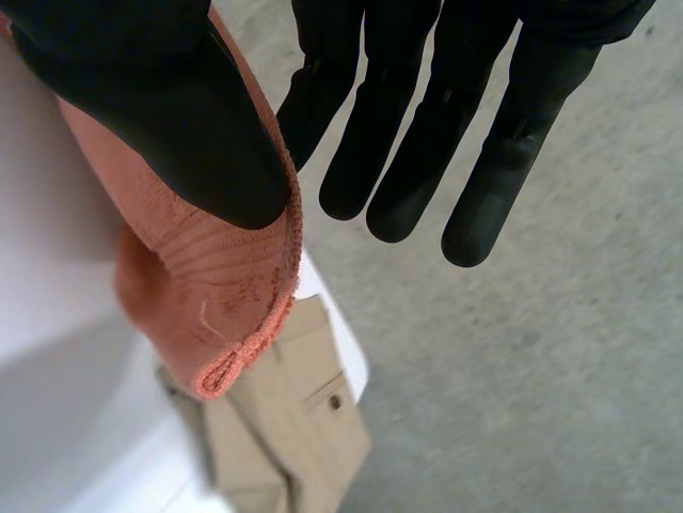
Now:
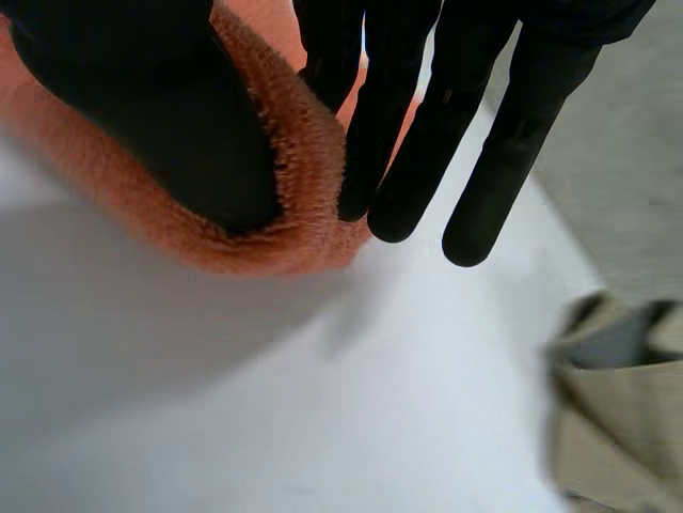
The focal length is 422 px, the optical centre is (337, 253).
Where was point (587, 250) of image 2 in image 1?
[316, 261]
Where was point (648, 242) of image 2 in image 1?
[352, 256]
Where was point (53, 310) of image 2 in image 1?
out of view
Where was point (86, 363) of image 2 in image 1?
out of view
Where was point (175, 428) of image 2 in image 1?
out of view
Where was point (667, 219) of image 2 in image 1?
[362, 241]
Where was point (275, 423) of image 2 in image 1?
out of view
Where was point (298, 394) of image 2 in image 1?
out of view
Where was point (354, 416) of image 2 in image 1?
out of view
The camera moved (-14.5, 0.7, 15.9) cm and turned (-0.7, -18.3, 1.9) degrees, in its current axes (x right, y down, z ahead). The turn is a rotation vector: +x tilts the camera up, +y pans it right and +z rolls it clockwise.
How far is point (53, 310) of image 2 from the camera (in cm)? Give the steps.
Same point in image 1: out of view, so can't triangulate
Depth by eye ~ 10.8 cm
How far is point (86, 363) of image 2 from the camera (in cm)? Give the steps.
Same point in image 1: out of view, so can't triangulate
Depth by eye ~ 10.7 cm
